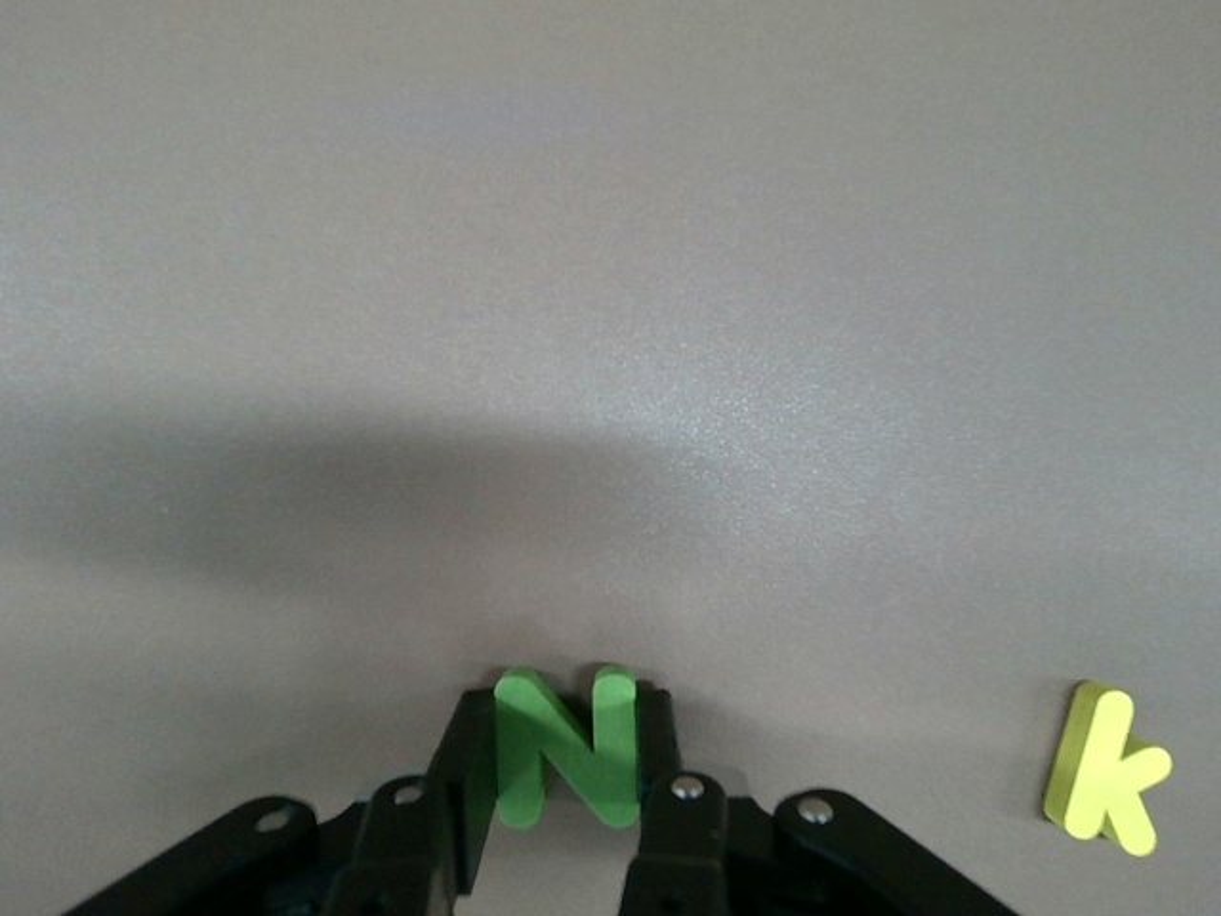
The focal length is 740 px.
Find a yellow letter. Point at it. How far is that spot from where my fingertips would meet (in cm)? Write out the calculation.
Where the fingertips would meet: at (566, 729), depth ≈ 16.4 cm
Yellow letter: at (1103, 768), depth ≈ 16.0 cm
Ahead = object depth - fingertip depth = 16.0 - 16.4 = -0.4 cm
Right of the fingertips ≈ 11.8 cm
Down from the fingertips ≈ 0.7 cm
Distance = √(ahead² + right² + down²) = √((-0.4)² + 11.8² + 0.7²) = 11.8 cm
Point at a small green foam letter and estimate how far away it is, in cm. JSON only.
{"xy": [537, 726], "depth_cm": 14.6}
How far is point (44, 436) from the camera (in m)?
0.150
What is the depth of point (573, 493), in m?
0.158
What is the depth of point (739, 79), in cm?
16.1
